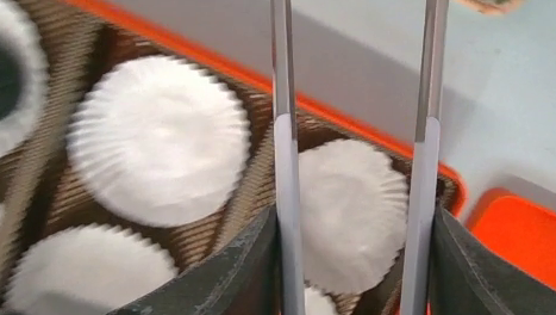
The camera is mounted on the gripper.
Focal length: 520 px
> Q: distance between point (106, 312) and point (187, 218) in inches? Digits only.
3.2
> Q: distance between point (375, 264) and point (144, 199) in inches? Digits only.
5.7
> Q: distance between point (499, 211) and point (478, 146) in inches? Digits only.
1.9
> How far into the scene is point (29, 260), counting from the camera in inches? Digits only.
12.2
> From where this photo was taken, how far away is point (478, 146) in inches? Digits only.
12.5
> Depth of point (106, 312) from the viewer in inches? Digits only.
13.1
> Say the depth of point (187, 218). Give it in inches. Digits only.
12.4
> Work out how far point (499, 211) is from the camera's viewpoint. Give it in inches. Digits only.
12.8
